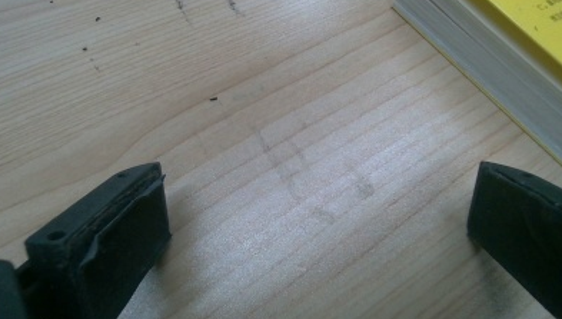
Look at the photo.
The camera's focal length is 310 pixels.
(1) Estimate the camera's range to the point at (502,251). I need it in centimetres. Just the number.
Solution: 7.3
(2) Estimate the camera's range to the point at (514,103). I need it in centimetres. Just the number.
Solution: 11.2
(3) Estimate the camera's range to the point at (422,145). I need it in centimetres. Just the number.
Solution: 10.9
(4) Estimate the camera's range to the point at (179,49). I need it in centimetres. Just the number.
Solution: 13.0
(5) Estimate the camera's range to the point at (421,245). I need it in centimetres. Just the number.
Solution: 9.5
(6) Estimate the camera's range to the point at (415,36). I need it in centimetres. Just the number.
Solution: 13.1
